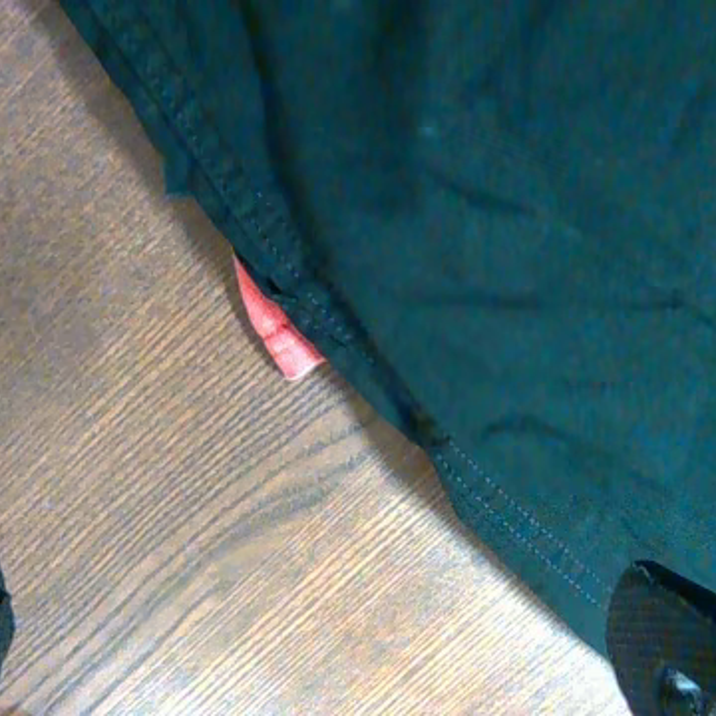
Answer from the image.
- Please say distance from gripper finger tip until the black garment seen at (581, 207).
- 0.160 metres
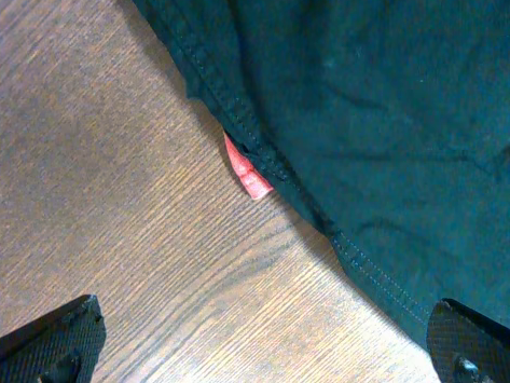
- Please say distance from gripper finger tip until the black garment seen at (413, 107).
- 0.160 metres
